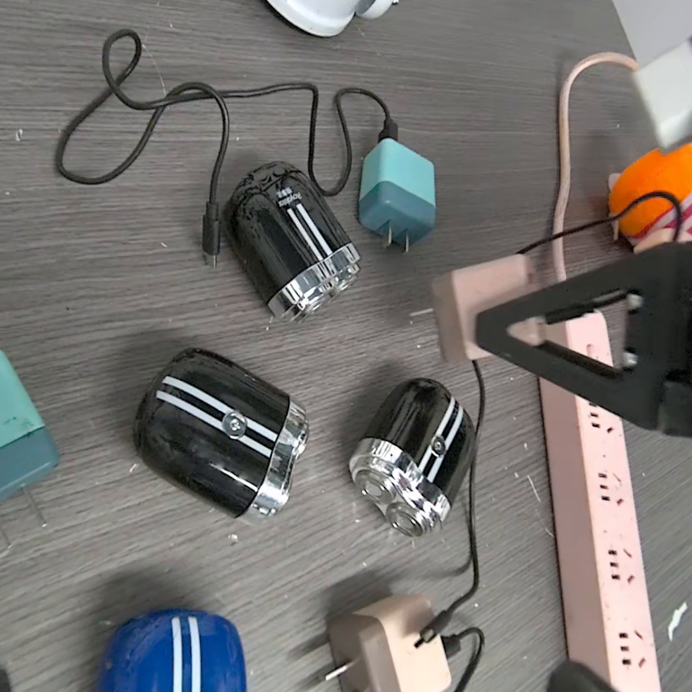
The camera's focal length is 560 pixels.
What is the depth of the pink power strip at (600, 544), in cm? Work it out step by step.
True size ≈ 4.7 cm
Edges: (557, 550), (639, 540)
Size in pixels = √((639 - 557)² + (550 - 540)²) = 83 px
Depth = focal length × true size / size in pixels = 560 × 4.7 / 83 = 31.7 cm
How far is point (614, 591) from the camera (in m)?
0.324
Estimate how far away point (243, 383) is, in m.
0.233
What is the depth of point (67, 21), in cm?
27.6
